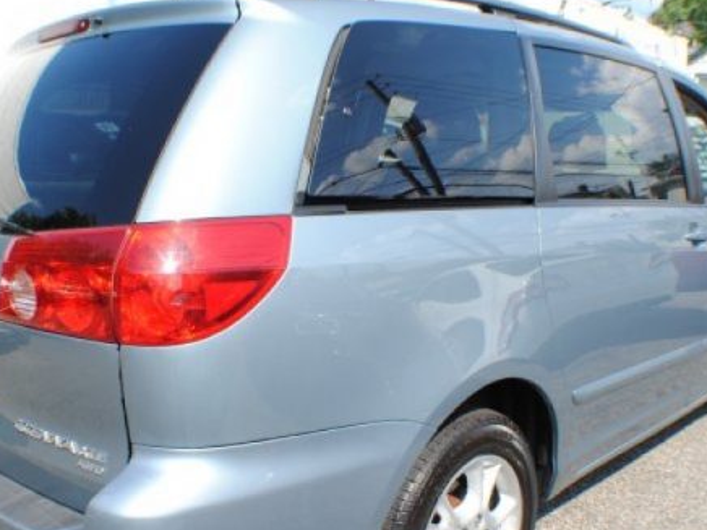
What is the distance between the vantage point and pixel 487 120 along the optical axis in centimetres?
254

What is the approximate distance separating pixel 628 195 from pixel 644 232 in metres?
0.15

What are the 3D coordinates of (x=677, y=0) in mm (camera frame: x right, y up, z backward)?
(29137, 23744, -78526)

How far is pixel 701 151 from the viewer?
13.4 feet

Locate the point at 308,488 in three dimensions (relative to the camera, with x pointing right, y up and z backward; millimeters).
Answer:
(-105, -528, -1888)

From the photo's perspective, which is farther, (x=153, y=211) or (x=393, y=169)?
(x=393, y=169)

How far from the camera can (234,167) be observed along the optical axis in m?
1.85

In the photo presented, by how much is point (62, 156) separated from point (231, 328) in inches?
26.7

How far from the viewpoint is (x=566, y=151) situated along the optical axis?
285 cm

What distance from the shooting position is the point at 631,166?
129 inches

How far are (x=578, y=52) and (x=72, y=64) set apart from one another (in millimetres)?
1797

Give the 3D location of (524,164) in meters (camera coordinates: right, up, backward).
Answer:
(0.53, 0.31, -2.63)

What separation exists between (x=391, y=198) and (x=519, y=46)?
0.93 metres

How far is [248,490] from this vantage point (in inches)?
70.5

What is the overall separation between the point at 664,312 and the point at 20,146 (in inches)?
96.8

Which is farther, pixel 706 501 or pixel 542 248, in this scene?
pixel 706 501

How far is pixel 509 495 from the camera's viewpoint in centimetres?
259

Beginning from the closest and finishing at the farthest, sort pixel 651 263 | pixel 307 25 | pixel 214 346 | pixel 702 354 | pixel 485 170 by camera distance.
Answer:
pixel 214 346 < pixel 307 25 < pixel 485 170 < pixel 651 263 < pixel 702 354

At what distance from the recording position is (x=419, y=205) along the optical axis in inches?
87.0

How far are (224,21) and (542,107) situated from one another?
3.90 feet

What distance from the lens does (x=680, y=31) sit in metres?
60.9

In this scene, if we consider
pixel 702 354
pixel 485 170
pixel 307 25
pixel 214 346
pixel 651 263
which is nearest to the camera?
pixel 214 346

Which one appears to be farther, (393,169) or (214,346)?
(393,169)
